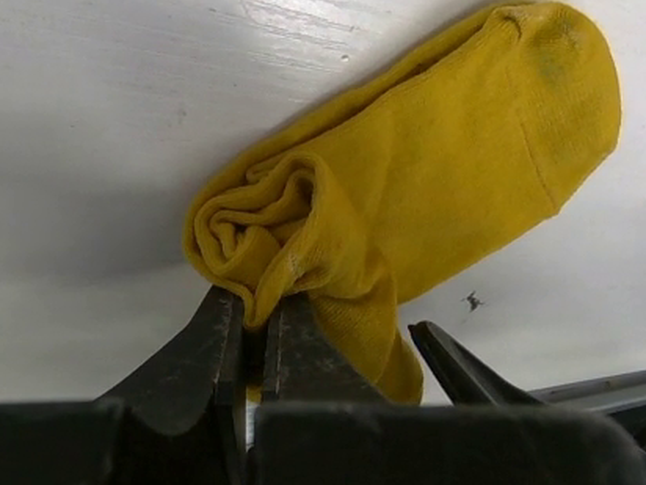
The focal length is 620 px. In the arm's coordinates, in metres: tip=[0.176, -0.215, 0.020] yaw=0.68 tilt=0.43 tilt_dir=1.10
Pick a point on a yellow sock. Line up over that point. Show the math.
Yellow sock: at (430, 165)
Spot straight below the gripper: (240, 246)
Offset right in the image ≈ 0.046 m
Offset up in the image ≈ 0.021 m
Image right, in the arm's axes = (cos(yaw), sin(yaw)) = (cos(0.68), sin(0.68)) = (0.778, 0.629)
Image up, in the arm's axes = (-sin(yaw), cos(yaw)) = (-0.629, 0.778)
Move = offset right × image right + offset up × image up = 0.046 × (0.778, 0.629) + 0.021 × (-0.629, 0.778) = (0.023, 0.045) m
Goal = tip + move = (0.176, -0.215) + (0.023, 0.045) = (0.199, -0.170) m
Length of the move = √(0.023² + 0.045²) = 0.051 m
Lined up before moving (within 0.02 m)? 0.051 ≥ 0.02, so no
